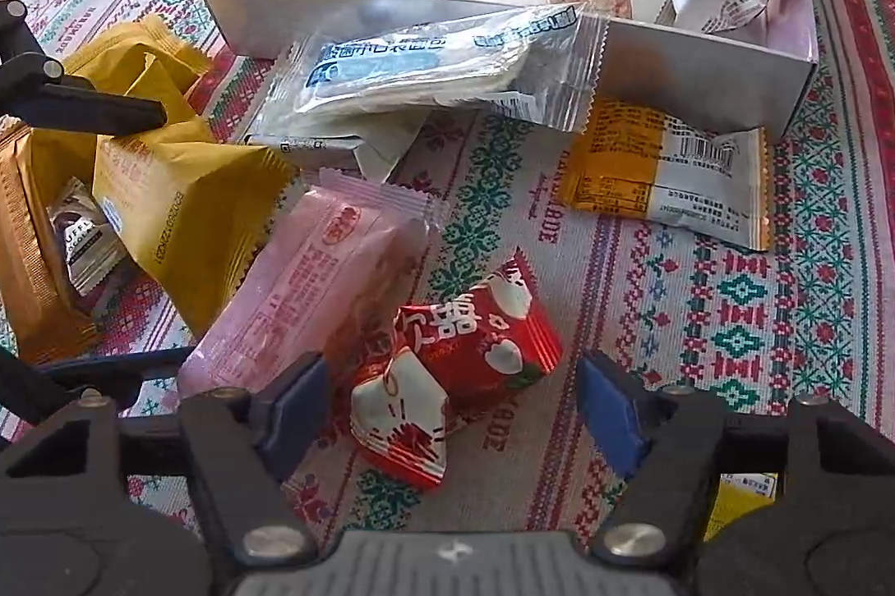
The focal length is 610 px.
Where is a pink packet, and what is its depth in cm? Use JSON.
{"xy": [302, 296], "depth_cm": 17.3}
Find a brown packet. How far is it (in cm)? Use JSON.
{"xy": [21, 239], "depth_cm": 20.3}
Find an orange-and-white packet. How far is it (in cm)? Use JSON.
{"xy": [670, 171], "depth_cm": 19.8}
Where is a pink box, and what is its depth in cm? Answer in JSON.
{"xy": [779, 73], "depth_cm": 18.5}
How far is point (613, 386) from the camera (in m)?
0.11
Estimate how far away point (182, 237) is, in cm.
17.5
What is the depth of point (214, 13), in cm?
25.3
